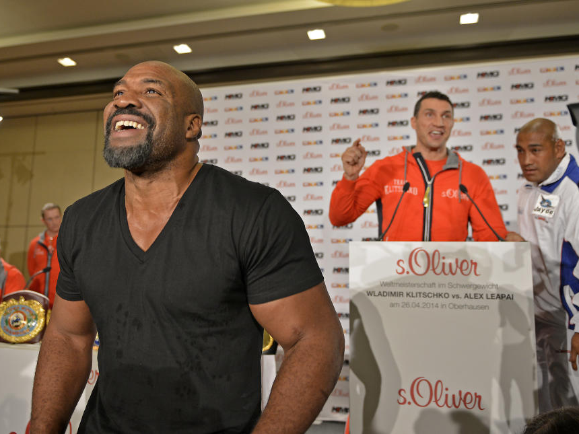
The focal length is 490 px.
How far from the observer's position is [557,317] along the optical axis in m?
3.07

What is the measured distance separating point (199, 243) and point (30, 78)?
6.03 m

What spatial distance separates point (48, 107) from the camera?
660cm

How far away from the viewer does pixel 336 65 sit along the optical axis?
5092 millimetres

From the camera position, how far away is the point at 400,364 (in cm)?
204

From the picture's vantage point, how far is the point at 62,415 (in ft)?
4.09

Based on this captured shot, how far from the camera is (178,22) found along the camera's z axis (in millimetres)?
4774

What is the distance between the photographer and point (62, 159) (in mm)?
6705

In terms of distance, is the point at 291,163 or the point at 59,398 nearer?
the point at 59,398

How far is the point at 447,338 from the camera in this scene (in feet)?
6.66

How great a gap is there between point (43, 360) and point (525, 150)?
3176 mm

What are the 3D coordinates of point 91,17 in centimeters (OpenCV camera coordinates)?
(-198, -200, 492)

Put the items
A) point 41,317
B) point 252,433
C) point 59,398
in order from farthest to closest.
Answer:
point 41,317 > point 59,398 > point 252,433

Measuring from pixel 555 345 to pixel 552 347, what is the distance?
25 millimetres

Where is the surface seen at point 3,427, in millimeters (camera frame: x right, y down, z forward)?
(-1452, 1068, 2482)

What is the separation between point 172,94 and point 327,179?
359 cm

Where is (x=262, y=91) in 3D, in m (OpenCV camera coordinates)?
(-0.28, -1.30, 5.12)

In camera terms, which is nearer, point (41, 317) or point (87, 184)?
point (41, 317)

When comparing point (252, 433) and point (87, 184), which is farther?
point (87, 184)

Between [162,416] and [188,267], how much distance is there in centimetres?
33

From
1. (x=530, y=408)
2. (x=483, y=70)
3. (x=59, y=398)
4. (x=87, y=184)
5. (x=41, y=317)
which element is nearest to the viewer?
(x=59, y=398)

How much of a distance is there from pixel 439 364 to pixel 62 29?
5.04 metres

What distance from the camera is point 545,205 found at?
10.4 feet
